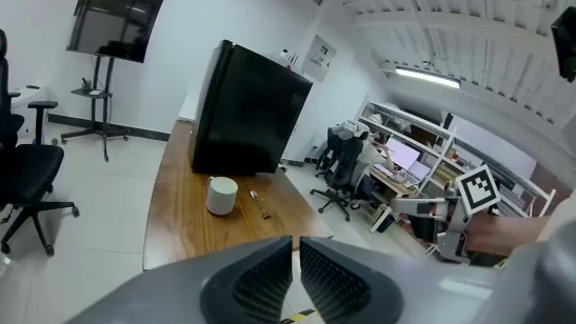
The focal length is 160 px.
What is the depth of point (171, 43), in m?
1.313
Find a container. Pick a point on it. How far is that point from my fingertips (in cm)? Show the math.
Where the fingertips would meet: at (304, 234), depth ≈ 11.0 cm
Container: at (220, 195), depth ≈ 41.2 cm
Ahead = object depth − fingertip depth = 41.2 − 11.0 = 30.2 cm
Right of the fingertips ≈ -21.0 cm
Down from the fingertips ≈ 3.9 cm
Total distance = √(ahead² + right² + down²) = √(30.2² + (-21.0)² + 3.9²) = 37.0 cm
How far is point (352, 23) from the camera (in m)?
2.118
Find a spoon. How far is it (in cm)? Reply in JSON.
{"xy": [259, 202], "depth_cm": 57.9}
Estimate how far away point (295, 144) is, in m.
2.799
